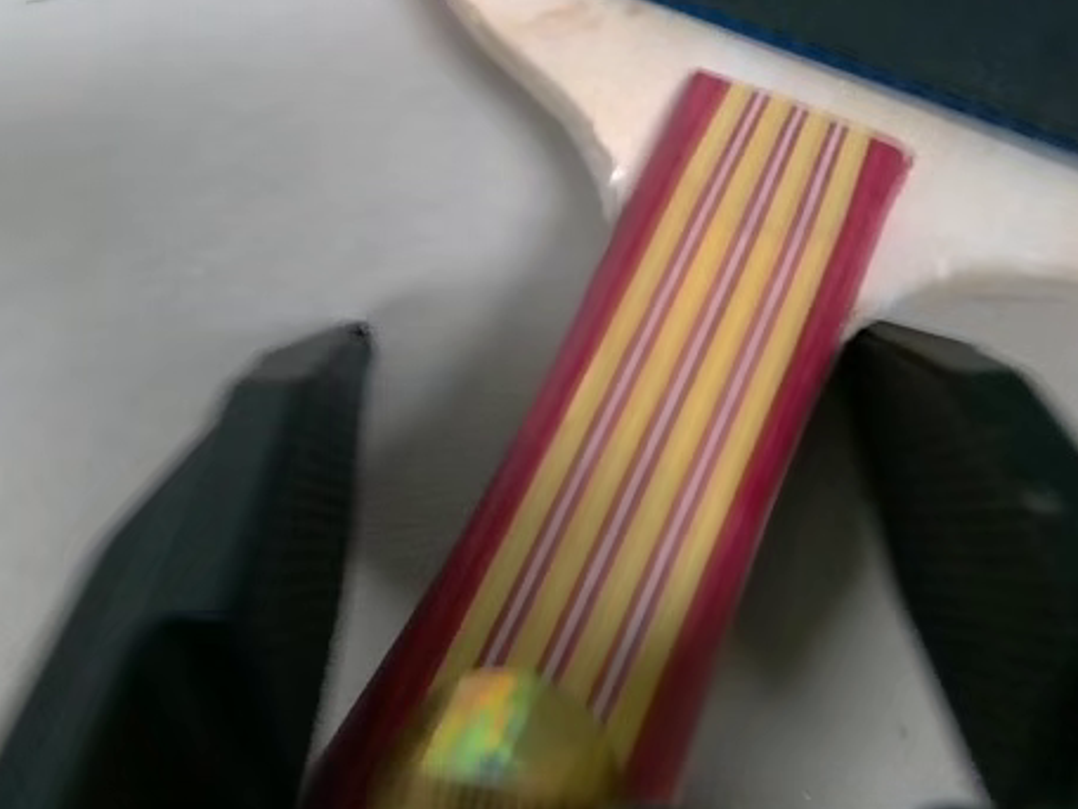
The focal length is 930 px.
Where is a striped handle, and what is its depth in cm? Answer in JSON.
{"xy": [672, 410], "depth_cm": 8.7}
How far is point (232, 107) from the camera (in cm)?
12.5
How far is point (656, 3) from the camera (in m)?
0.119
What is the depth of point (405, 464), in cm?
10.5
